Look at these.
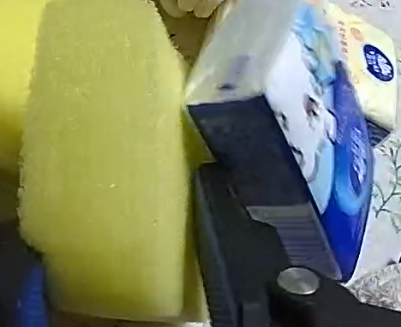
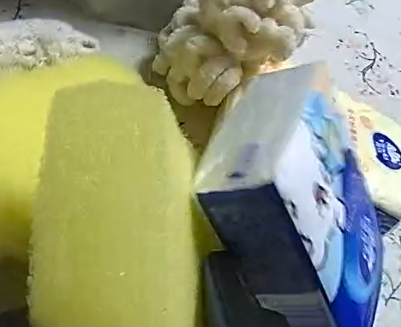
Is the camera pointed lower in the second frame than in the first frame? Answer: no
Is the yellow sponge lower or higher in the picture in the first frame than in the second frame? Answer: higher
